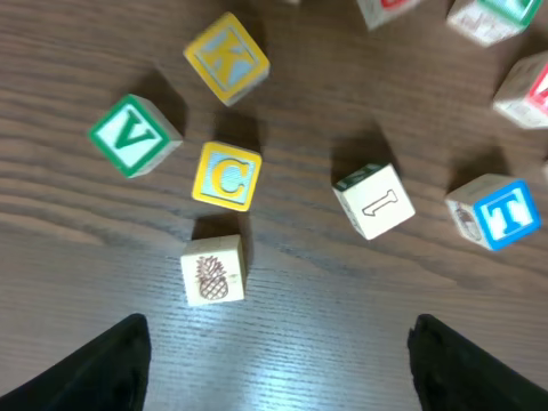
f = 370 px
[INFO] point (x=396, y=29) z-depth: 0.207 m.
[INFO] camera-to-point (x=364, y=200) distance: 0.192 m.
[INFO] estimated depth of point (x=538, y=277): 0.237 m.
[INFO] deeper object, point (x=233, y=365) vs point (x=115, y=56): Point (x=233, y=365).
[INFO] point (x=517, y=279) camera distance: 0.236 m.
[INFO] distance from point (x=538, y=277) to point (x=233, y=365): 0.205 m.
[INFO] point (x=169, y=153) depth from viewpoint: 0.214 m.
